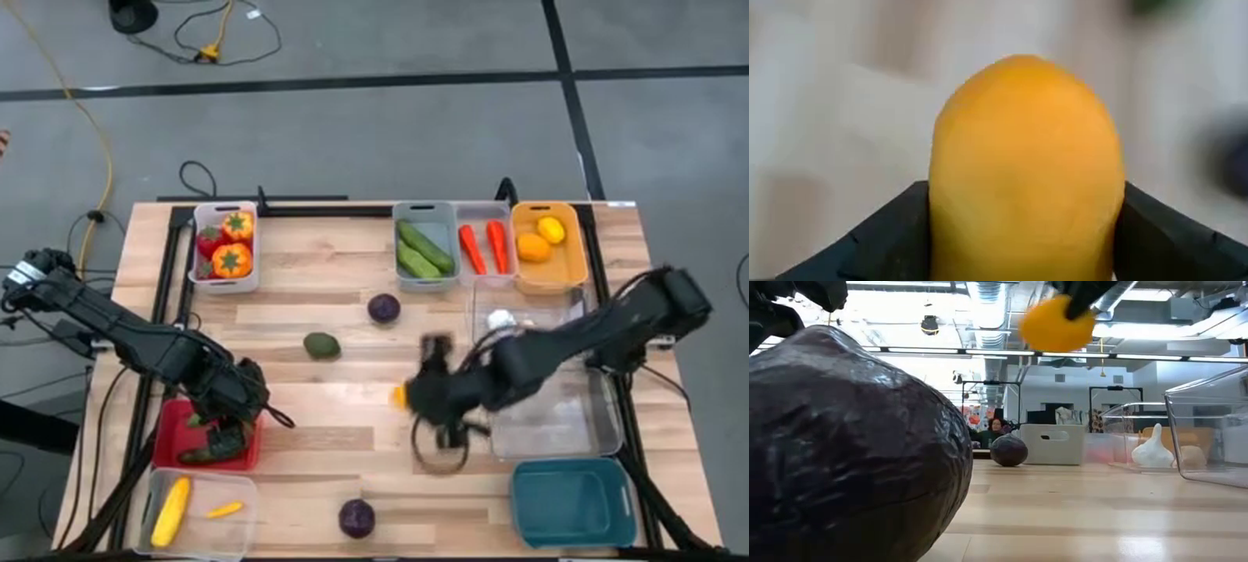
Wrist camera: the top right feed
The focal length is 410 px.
the round yellow-orange fruit at pixel [1026, 197] range from camera: 8.6 centimeters
vertical aim offset for the round yellow-orange fruit at pixel [1026, 197], gripper frame: 1.2 centimeters up
